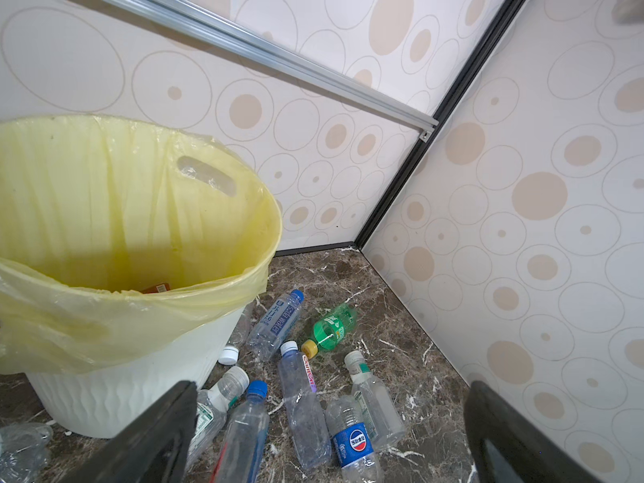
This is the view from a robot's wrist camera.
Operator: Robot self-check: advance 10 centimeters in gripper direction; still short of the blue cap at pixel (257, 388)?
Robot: yep
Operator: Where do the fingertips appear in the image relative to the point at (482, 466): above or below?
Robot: above
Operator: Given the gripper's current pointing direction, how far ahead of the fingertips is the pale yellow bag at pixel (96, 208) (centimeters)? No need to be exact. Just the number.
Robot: 28
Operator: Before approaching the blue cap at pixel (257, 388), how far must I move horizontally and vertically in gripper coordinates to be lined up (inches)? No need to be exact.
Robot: 4 to the left / 12 down
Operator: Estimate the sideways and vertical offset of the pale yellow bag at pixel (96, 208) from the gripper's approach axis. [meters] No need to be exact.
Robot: 0.30 to the left / 0.04 down
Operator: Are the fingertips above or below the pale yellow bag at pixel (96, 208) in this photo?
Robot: below
